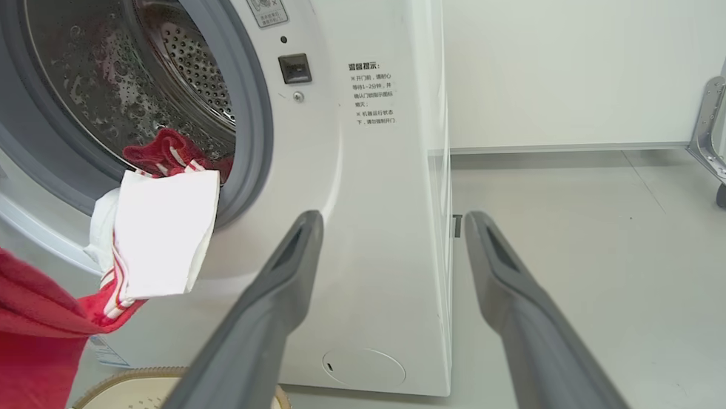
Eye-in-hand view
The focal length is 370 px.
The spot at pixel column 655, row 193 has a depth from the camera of thirty inches.
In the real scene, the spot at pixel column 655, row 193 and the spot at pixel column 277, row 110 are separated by thirty-four inches, point to point.
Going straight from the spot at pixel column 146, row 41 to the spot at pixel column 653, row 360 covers thirty-seven inches.
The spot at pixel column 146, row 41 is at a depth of twenty-four inches.
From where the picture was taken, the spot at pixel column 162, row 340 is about twenty inches away.
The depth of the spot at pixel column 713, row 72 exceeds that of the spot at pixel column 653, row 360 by eight inches.
